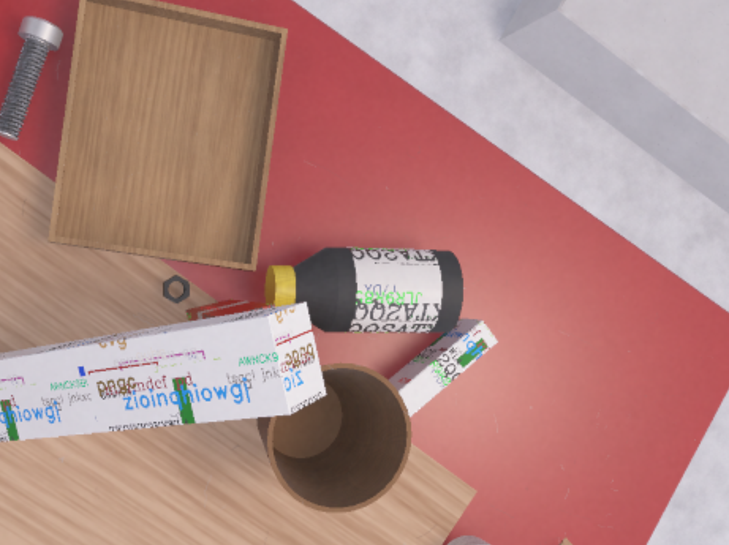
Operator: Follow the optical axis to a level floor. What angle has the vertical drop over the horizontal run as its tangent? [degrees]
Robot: 71
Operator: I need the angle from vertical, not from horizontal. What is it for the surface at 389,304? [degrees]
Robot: 72
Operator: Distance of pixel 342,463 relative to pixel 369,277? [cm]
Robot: 12
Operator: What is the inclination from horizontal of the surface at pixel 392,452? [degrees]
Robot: 81
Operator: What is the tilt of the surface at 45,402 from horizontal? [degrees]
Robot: 45
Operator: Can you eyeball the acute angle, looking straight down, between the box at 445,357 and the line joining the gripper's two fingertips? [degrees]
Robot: 37
